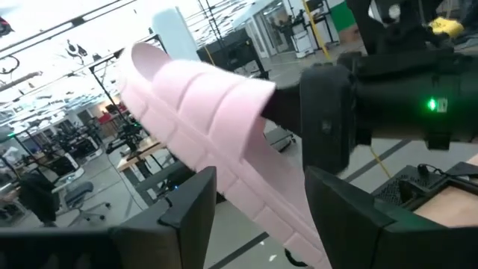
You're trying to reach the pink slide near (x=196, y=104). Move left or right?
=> I'm going with left.
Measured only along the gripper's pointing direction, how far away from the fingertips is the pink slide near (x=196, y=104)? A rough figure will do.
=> That'd be 0.05 m.
